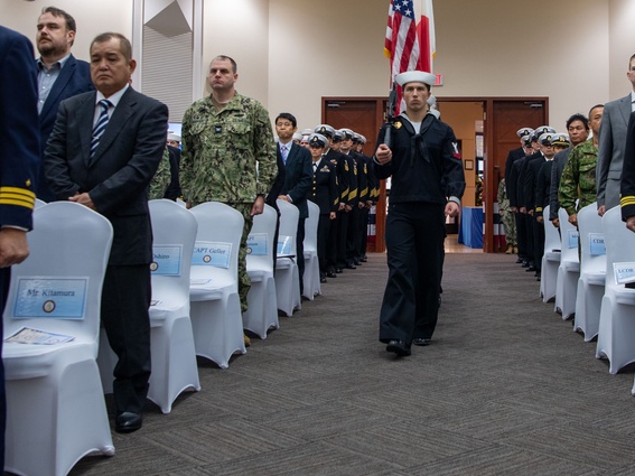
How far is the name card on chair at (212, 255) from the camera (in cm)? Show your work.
Edge pixels: (192, 252), (232, 256)
Real size ~ 22.2 cm
Size in pixels = sqrt((232 - 192)**2 + (256 - 252)**2) = 40 px
Focal length ~ 750 px
Depth = focal length * real size / size in pixels = 750 * 22.2 / 40 = 416.2 cm
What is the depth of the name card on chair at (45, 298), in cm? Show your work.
Edge pixels: (14, 297), (86, 298)
Real size ~ 25.9 cm
Size in pixels = sqrt((86 - 14)**2 + (298 - 297)**2) = 72 px
Depth = focal length * real size / size in pixels = 750 * 25.9 / 72 = 269.8 cm
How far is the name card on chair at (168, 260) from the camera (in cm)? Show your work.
Edge pixels: (150, 265), (181, 265)
Real size ~ 14.7 cm
Size in pixels = 181 - 150 = 31 px
Depth = focal length * real size / size in pixels = 750 * 14.7 / 31 = 355.6 cm
